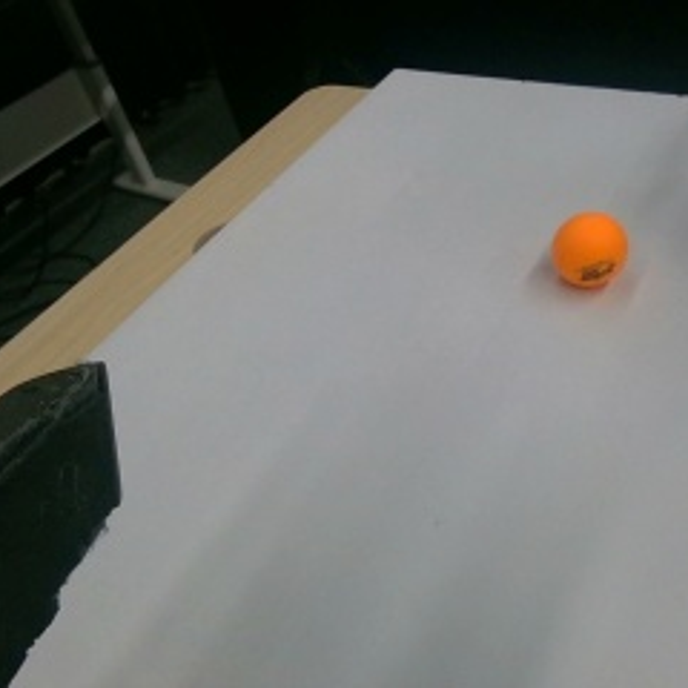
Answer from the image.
Q: How wide does the ball measure?
1) 3.9 centimetres
2) 7.2 centimetres
A: 1
Q: How far is the ball from me, looking through this camera?
1) 32.2 centimetres
2) 236.4 centimetres
3) 121.6 centimetres
4) 62.6 centimetres
A: 1
